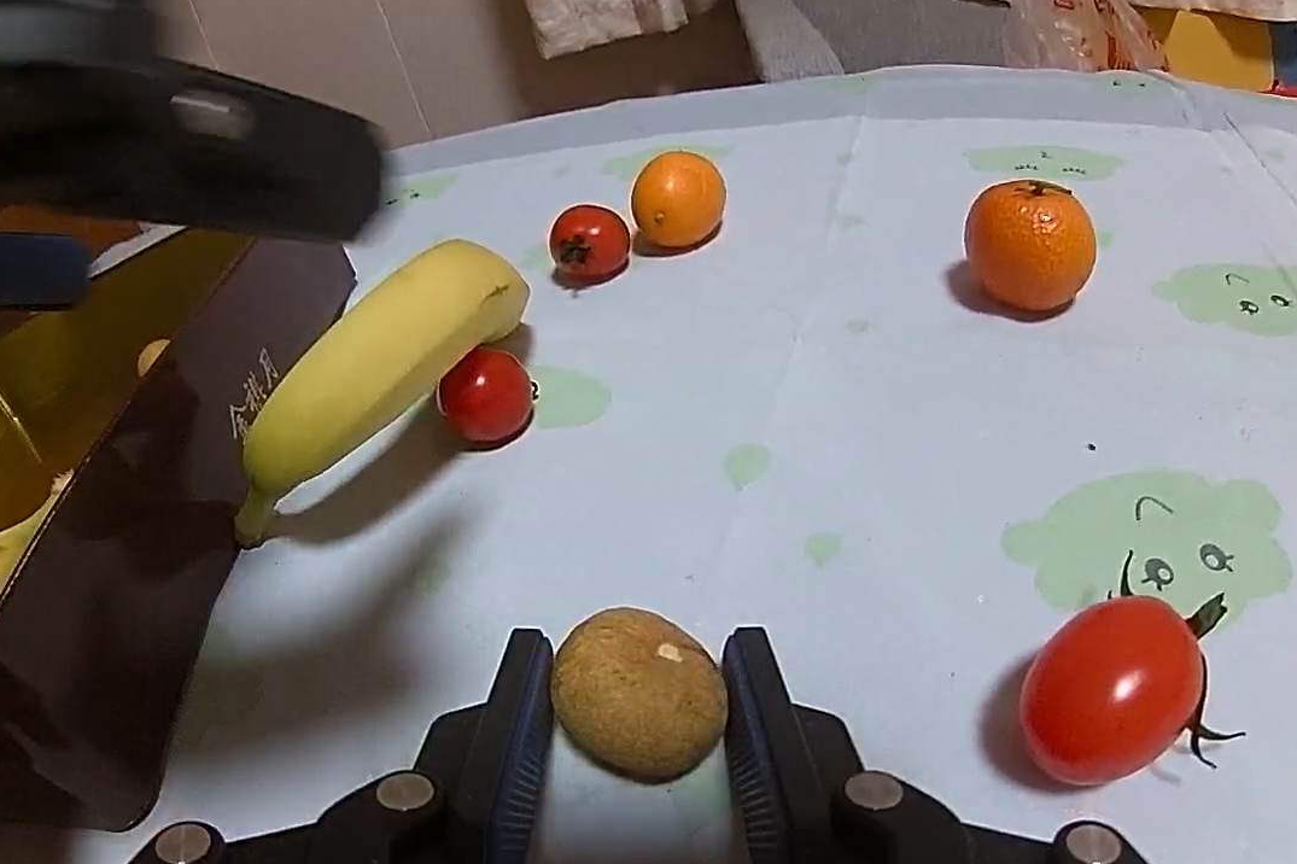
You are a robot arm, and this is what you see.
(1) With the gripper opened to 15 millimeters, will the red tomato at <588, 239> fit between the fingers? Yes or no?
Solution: No
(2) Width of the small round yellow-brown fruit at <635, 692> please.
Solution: 30 millimeters
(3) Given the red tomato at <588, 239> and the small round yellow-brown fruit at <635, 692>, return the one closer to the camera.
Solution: The small round yellow-brown fruit
